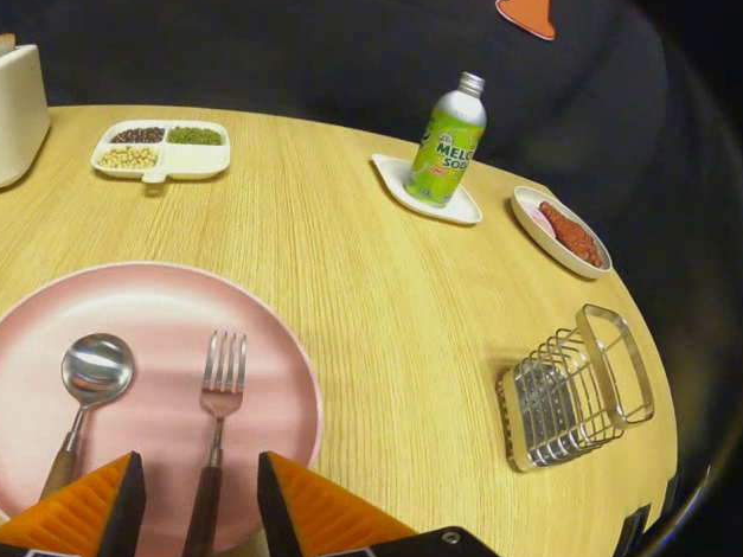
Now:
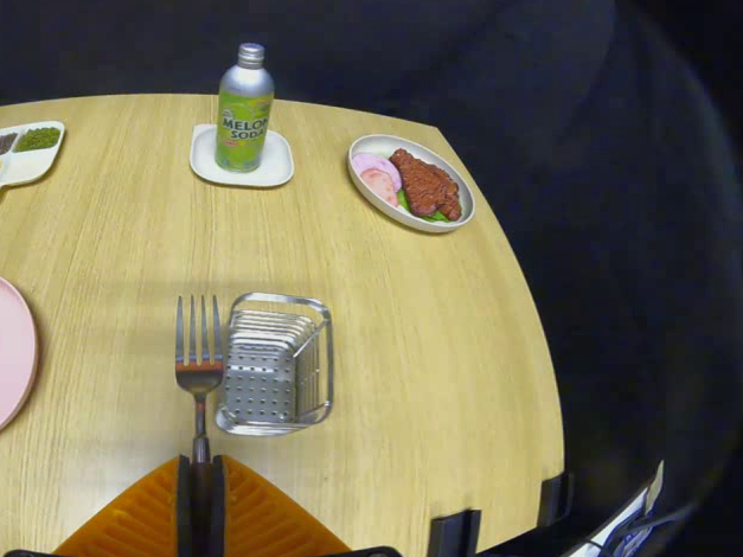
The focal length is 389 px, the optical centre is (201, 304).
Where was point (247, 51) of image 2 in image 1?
[470, 78]
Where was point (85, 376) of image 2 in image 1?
[364, 428]
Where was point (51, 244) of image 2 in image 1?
[261, 252]
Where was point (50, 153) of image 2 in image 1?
[221, 151]
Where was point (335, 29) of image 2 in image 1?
hidden
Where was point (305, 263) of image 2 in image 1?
[523, 300]
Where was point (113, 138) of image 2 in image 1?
[283, 151]
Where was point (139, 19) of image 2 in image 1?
[290, 39]
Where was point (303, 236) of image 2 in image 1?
[512, 272]
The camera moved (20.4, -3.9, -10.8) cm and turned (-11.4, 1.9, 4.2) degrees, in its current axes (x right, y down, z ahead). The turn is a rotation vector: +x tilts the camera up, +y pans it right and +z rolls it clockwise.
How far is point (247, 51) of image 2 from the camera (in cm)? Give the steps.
In image 1: (470, 78)
Lens distortion: too large to triangulate
Depth ≈ 31.4 cm
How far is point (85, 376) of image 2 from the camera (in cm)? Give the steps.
In image 1: (364, 428)
Lens distortion: too large to triangulate
Depth ≈ 34.0 cm
